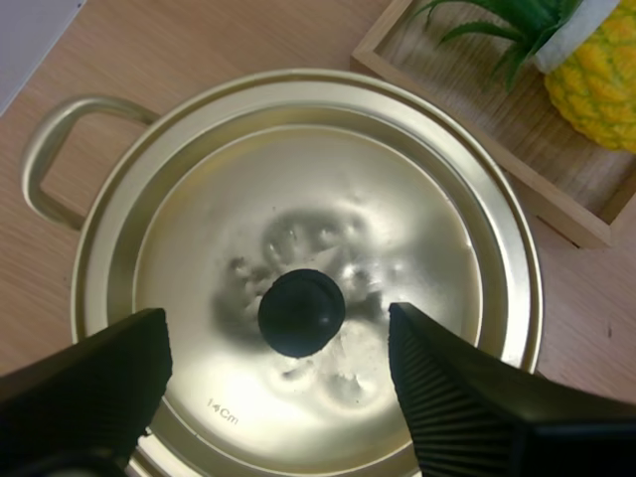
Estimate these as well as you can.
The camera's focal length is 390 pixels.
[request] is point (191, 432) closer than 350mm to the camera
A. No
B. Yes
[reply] B
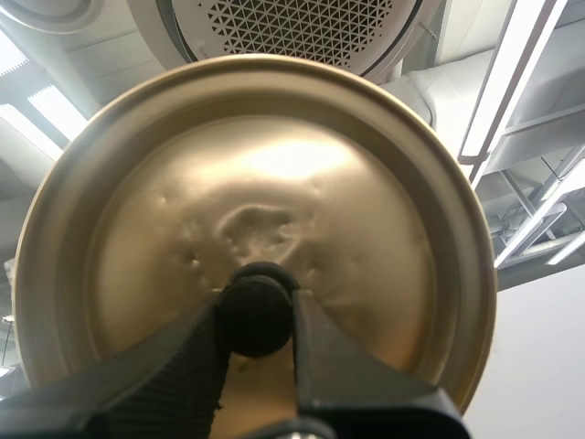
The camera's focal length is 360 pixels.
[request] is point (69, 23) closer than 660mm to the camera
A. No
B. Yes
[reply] A
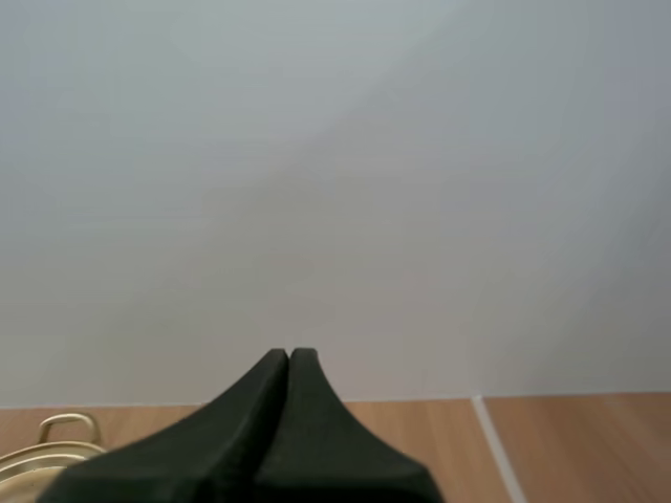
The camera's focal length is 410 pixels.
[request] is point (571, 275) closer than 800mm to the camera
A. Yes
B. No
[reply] A
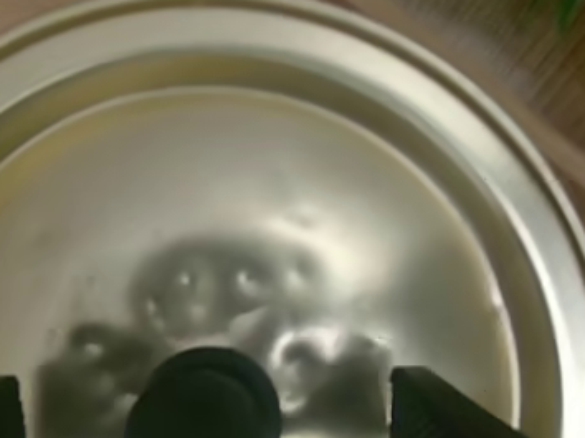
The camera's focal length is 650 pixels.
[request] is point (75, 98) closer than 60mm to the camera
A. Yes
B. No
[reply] B
